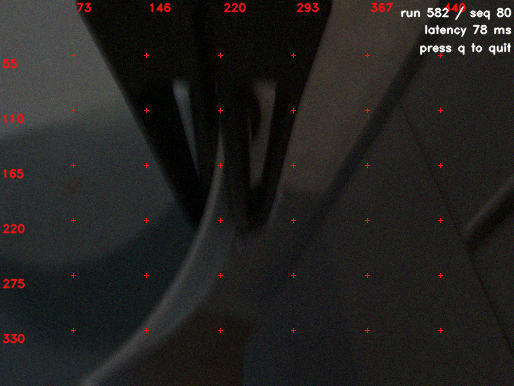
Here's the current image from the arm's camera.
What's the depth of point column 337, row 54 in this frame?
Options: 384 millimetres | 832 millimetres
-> 832 millimetres
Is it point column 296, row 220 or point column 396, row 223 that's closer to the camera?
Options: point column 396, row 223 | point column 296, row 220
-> point column 396, row 223
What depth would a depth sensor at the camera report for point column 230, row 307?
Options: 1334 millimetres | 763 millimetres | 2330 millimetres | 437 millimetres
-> 1334 millimetres
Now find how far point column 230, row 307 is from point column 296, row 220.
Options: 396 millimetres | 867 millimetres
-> 396 millimetres
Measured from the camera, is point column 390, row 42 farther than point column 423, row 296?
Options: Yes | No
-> Yes
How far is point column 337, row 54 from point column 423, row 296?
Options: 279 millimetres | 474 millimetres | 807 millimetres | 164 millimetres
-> 474 millimetres
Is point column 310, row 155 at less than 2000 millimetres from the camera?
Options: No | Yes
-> Yes
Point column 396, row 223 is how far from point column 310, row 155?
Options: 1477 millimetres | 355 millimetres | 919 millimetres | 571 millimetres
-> 355 millimetres
